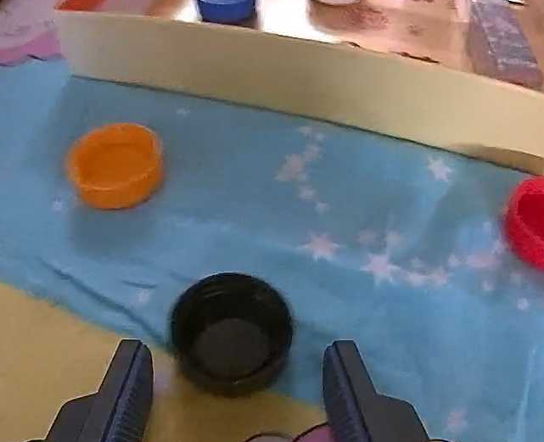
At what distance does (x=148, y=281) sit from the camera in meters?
0.144

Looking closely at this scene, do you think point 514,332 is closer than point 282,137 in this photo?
Yes

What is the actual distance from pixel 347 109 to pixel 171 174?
0.064 m

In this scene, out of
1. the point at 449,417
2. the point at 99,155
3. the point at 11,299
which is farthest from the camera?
the point at 99,155

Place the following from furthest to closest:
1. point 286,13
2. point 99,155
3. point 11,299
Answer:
point 286,13 > point 99,155 > point 11,299

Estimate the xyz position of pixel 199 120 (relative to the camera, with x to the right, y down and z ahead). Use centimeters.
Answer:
(-2.6, -3.7, 18.7)

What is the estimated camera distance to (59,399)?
0.121 metres

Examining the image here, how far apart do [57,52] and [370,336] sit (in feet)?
0.625

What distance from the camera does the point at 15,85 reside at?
209 millimetres

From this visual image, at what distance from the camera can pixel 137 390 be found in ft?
0.341

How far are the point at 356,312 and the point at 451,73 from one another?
78 millimetres

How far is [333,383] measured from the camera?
4.21 inches

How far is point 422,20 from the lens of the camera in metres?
0.225

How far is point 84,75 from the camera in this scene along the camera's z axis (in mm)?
208

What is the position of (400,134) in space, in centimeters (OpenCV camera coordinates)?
(4.5, -3.0, 17.6)

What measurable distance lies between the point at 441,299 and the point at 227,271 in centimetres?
6.0

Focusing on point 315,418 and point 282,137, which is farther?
point 282,137

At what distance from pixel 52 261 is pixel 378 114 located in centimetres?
11.6

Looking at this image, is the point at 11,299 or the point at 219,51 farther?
the point at 219,51

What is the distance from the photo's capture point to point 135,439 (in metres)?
0.100

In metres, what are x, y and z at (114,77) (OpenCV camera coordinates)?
(-0.064, -0.059, 0.204)

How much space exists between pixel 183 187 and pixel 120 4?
118 mm

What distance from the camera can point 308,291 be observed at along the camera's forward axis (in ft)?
0.461
